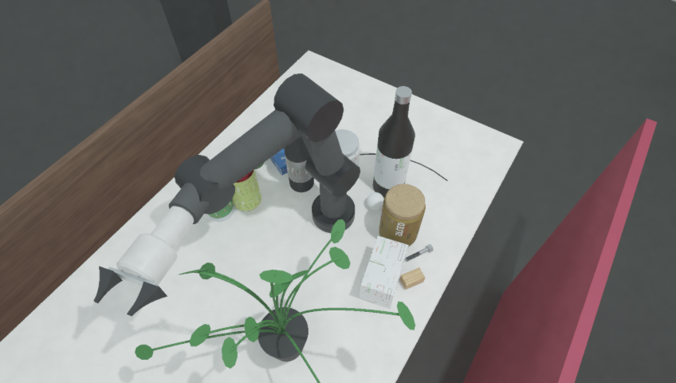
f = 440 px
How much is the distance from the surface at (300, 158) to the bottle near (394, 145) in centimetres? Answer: Around 20.5 centimeters.
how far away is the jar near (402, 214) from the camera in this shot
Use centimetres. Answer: Around 85.7 centimeters.
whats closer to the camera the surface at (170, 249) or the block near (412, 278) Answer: The surface at (170, 249).
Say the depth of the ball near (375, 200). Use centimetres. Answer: Around 99.3 centimeters.
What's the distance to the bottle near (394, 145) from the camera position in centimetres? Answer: Around 88.5 centimeters.
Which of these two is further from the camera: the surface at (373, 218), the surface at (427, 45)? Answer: The surface at (427, 45).
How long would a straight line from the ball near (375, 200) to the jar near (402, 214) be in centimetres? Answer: Around 14.4 centimeters.
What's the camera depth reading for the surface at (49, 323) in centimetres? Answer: Around 87.3 centimeters.
